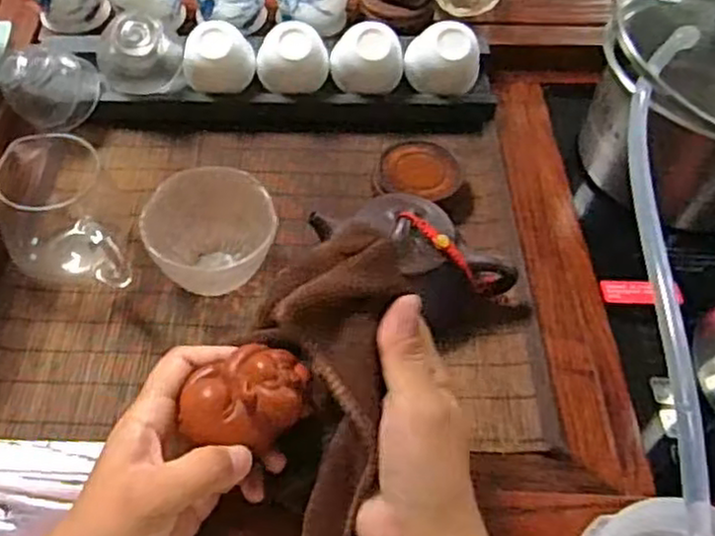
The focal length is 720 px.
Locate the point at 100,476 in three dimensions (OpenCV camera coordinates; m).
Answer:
(-0.123, 0.099, 0.338)

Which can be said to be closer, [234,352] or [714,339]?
[234,352]

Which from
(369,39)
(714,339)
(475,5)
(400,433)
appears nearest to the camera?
(400,433)

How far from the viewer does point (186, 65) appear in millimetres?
584

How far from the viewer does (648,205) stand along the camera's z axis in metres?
0.43

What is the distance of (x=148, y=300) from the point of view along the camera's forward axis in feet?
1.67

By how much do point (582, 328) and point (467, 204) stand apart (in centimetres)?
12.9

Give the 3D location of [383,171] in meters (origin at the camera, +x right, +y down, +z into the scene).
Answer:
(0.018, -0.077, 0.569)

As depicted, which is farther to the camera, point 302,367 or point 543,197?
point 543,197

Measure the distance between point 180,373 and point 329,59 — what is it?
35.1cm

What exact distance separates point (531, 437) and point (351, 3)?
0.41m

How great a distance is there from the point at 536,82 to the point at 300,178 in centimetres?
24.5

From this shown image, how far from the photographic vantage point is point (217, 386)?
361 millimetres

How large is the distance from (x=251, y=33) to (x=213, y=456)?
1.448ft

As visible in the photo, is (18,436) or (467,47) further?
(467,47)

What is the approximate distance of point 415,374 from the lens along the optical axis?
0.35 meters

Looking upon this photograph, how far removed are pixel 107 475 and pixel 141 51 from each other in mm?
347

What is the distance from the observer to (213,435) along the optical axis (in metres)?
0.35

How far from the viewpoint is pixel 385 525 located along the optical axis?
0.36 metres

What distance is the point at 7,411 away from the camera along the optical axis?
1.455 feet

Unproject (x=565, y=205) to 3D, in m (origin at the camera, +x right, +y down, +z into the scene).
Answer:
(0.160, -0.050, 0.587)

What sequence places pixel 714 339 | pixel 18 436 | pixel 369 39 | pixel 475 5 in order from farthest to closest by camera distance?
pixel 475 5 → pixel 369 39 → pixel 714 339 → pixel 18 436

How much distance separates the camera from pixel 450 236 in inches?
19.14
